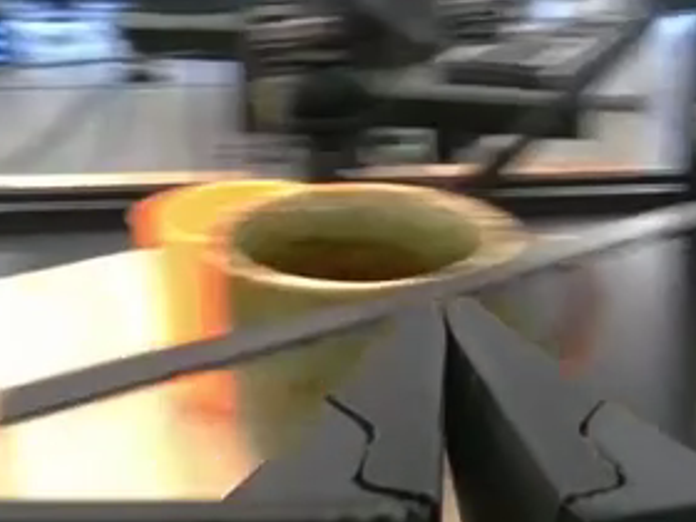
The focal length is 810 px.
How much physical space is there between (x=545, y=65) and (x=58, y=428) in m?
0.846

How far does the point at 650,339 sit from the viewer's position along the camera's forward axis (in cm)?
54.8

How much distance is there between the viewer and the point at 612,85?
3.299ft

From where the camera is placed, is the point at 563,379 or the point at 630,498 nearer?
the point at 630,498

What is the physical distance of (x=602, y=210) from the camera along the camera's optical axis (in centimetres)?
79.6

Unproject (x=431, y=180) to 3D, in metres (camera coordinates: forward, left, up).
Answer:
(0.812, -0.085, 0.083)

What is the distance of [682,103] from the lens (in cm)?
78.0

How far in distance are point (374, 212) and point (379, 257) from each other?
0.060ft

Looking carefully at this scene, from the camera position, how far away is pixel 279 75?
513 millimetres

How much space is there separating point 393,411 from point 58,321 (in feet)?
1.463

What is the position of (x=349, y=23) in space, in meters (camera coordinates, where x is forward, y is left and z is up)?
(0.488, -0.001, 0.147)

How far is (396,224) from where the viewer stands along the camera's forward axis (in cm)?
32.5

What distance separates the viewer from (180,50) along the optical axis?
46.64 inches

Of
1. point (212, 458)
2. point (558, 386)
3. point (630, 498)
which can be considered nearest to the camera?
point (630, 498)

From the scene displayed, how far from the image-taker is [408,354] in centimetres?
8.7

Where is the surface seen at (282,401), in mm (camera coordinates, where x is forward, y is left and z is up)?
(262, 21, -44)

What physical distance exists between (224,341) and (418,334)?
0.247 ft

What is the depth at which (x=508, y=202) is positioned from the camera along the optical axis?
79.9cm

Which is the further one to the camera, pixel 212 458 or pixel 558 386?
pixel 212 458

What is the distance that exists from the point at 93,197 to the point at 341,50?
404 millimetres

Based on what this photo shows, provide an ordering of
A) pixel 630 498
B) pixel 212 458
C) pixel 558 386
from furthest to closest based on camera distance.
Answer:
pixel 212 458
pixel 558 386
pixel 630 498

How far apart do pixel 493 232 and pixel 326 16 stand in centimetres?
25.3
